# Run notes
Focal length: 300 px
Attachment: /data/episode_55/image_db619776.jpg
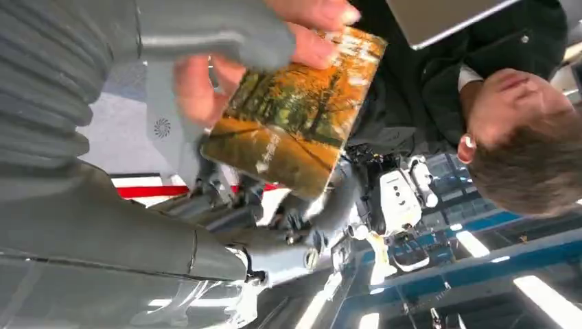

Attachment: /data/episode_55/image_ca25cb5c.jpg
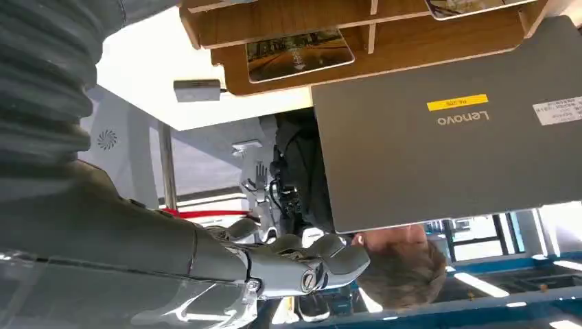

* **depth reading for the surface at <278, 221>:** 6.7 ft.
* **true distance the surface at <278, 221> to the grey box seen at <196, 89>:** 5.5 ft.
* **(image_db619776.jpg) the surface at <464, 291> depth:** 11.0 ft.
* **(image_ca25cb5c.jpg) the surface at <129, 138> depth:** 4.3 ft.
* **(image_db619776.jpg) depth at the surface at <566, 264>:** 10.2 ft.
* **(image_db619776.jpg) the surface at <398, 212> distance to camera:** 6.0 ft.
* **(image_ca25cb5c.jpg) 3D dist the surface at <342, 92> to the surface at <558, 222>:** 20.5 ft.
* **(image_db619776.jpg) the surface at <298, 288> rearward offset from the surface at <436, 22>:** 15.8 ft.
